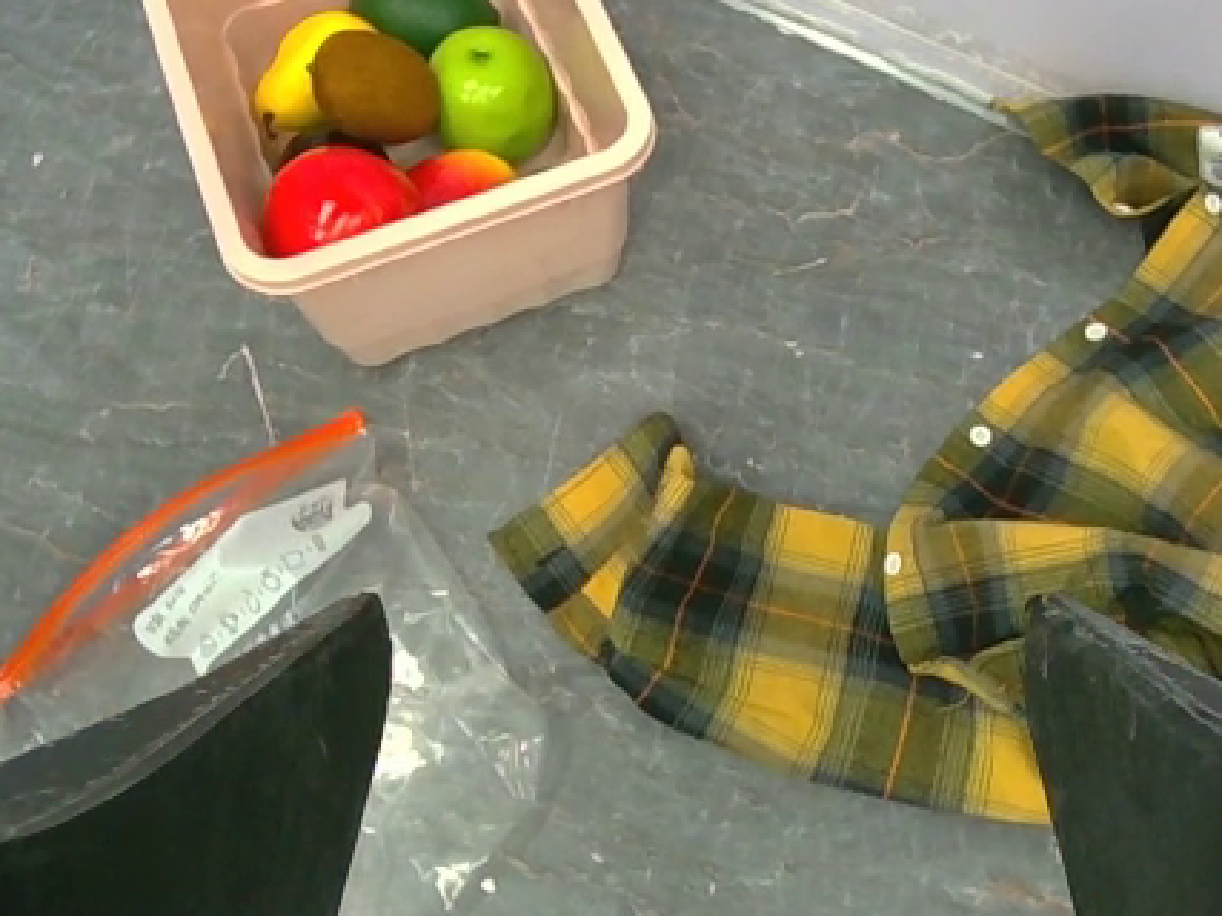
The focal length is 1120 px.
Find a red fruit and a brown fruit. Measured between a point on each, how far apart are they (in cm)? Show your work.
Red fruit: at (336, 193), depth ≈ 54.5 cm
Brown fruit: at (376, 87), depth ≈ 60.7 cm
Gap across the image ≈ 7.4 cm
Depth gap = 60.7 - 54.5 = 6.2 cm
Total distance = √(gap across the image² + depth gap²) = √(7.4² + 6.2²) = 9.7 cm
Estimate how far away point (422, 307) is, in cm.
59.7
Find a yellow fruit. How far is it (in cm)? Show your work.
Pixel: (287, 107)
Opposite edges: (269, 137), (340, 12)
Span in the image = √((340 - 269)² + (137 - 12)²) = 144 px
Actual span ≈ 8.4 cm
Depth = focal length · actual span / span in the image = 1120 · 8.4 / 144 = 65.3 cm
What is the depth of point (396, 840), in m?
0.560
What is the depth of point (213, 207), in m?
0.521
